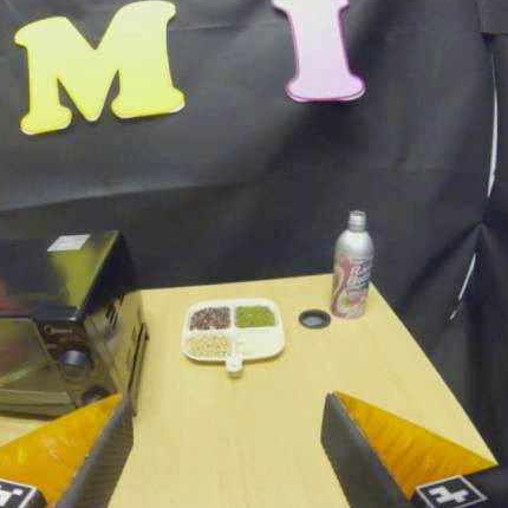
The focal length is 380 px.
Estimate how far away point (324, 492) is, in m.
0.310
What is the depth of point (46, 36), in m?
0.587
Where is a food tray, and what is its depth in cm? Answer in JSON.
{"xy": [225, 344], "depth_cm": 55.0}
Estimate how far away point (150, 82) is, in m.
0.646
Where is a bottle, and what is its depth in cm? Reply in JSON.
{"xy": [356, 246], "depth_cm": 53.8}
